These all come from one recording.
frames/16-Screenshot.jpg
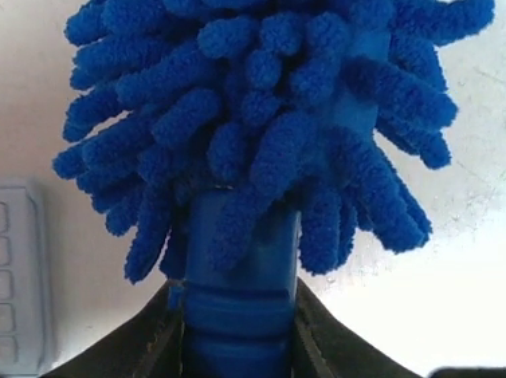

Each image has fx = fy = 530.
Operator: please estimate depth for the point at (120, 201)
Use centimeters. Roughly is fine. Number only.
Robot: 13
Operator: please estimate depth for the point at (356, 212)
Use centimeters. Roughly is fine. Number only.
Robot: 12
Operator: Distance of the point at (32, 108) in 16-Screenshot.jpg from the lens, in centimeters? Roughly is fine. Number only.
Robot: 21
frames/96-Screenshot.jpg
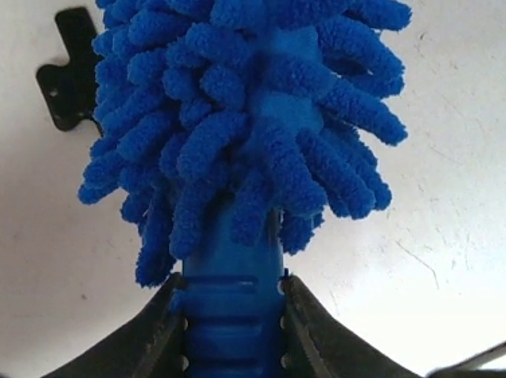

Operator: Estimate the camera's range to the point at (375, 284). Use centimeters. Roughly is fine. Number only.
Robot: 31
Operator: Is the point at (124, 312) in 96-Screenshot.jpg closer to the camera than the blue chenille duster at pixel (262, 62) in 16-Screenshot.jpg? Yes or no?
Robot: no
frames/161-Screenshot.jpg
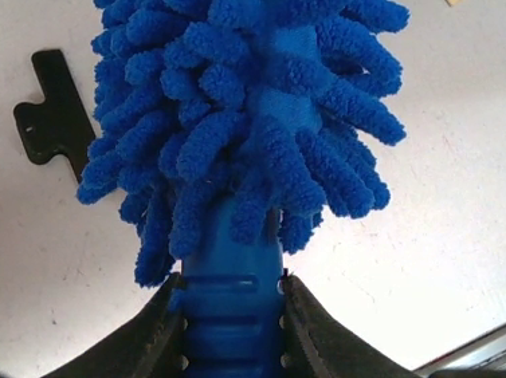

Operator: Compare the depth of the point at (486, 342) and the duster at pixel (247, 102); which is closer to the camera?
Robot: duster at pixel (247, 102)
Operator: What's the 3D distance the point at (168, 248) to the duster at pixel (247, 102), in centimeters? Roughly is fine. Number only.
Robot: 4
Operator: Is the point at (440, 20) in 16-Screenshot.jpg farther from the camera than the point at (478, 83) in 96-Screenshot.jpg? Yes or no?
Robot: no
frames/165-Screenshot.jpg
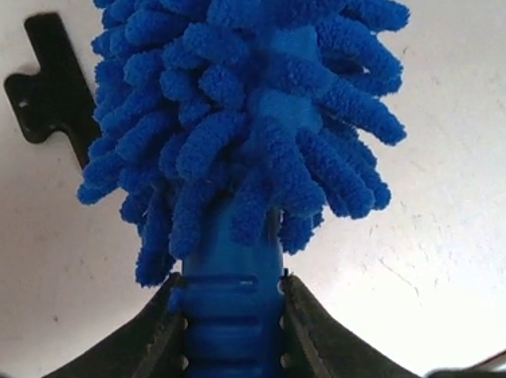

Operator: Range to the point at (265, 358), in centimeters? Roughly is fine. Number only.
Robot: 12
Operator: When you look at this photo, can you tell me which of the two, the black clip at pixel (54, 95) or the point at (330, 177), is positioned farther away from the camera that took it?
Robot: black clip at pixel (54, 95)
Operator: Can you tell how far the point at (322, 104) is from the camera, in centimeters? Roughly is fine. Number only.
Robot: 12
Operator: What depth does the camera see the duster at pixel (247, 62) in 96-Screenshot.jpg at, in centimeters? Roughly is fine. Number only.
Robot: 12
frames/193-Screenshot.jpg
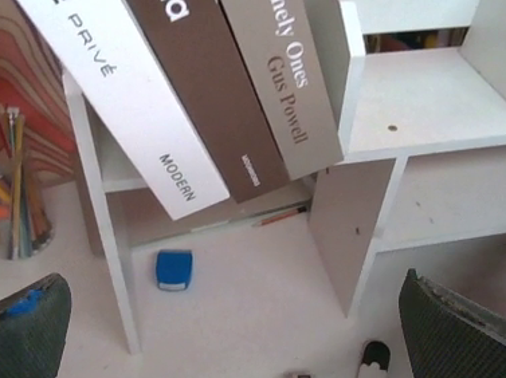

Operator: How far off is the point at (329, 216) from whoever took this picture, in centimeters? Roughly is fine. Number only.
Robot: 62
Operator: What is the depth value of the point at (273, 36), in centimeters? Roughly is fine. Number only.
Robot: 31
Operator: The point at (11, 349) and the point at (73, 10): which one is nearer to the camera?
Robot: point at (11, 349)
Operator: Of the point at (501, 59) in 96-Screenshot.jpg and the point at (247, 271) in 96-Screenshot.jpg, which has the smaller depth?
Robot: point at (247, 271) in 96-Screenshot.jpg
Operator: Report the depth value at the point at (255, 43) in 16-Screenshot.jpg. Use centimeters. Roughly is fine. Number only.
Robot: 11
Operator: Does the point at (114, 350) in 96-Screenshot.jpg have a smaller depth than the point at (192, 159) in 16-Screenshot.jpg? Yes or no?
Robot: yes
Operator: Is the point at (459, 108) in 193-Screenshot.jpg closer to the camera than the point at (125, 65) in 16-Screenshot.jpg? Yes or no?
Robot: no
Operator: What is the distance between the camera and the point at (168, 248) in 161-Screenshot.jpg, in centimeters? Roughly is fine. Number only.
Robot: 13
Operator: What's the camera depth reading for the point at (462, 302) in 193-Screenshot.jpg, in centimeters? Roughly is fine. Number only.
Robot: 12
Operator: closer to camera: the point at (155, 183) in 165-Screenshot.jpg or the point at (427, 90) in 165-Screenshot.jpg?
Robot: point at (155, 183) in 165-Screenshot.jpg
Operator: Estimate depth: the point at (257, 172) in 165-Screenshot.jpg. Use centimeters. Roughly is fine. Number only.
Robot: 11
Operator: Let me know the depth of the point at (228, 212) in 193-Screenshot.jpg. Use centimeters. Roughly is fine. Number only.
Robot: 70
